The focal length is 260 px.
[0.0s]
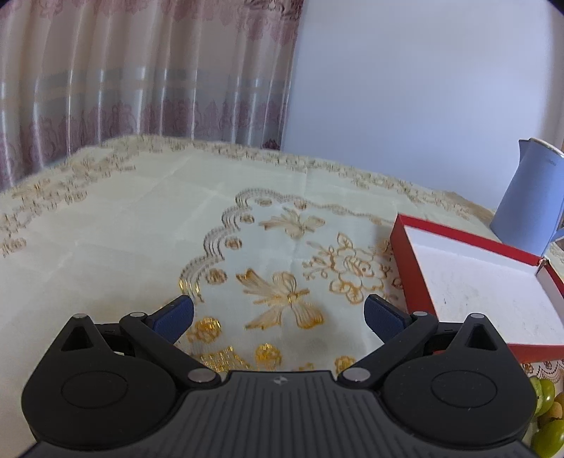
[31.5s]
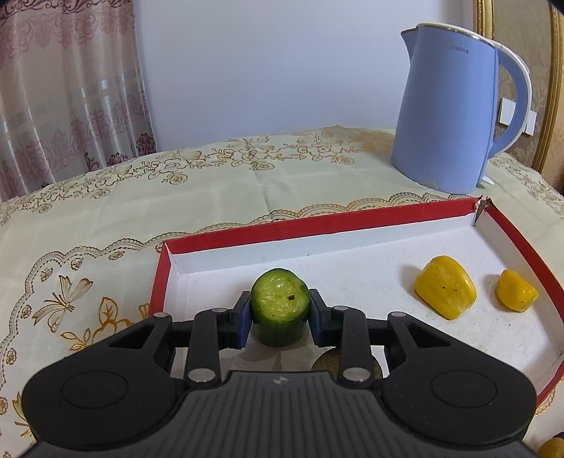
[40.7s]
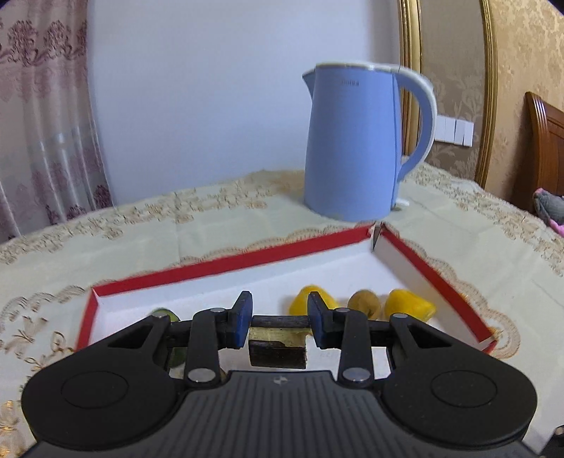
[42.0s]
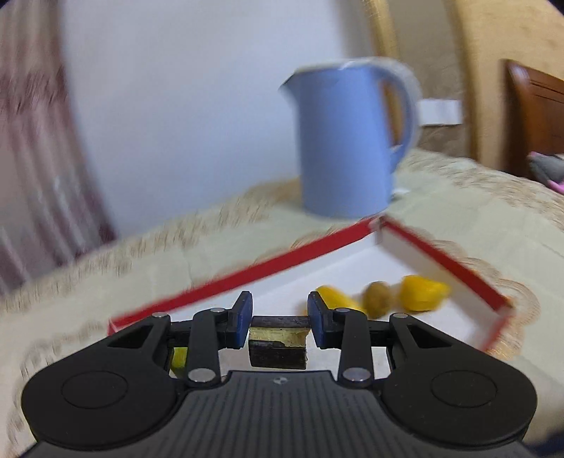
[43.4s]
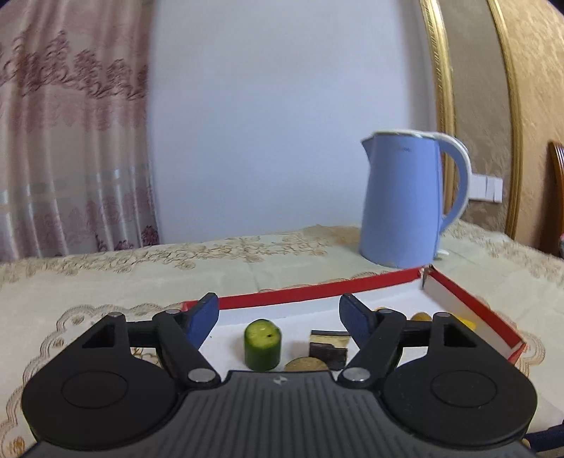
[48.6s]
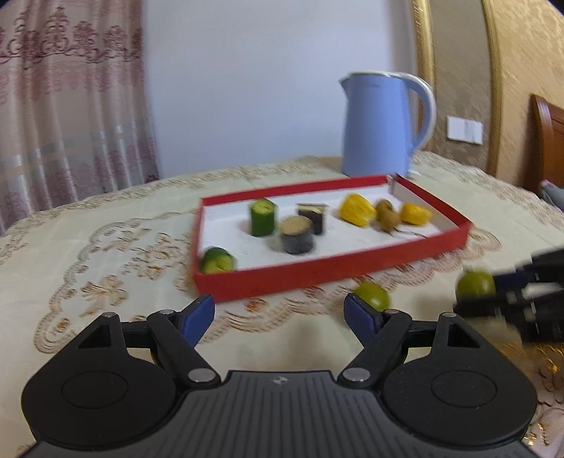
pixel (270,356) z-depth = 0.174 m
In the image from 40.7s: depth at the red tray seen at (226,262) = 0.250 m
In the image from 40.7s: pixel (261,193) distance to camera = 0.469 m
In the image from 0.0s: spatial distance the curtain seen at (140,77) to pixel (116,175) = 0.465 m
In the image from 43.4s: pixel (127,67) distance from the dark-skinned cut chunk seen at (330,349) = 1.327 m
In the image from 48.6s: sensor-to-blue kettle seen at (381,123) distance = 0.464 m
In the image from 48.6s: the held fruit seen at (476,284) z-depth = 0.151 m
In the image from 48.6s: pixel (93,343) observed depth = 0.070 m
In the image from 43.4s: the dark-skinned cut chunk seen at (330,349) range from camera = 0.202 m
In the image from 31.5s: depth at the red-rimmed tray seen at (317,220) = 0.205 m
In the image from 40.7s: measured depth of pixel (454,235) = 0.339 m
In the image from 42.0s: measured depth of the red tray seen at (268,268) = 0.266 m
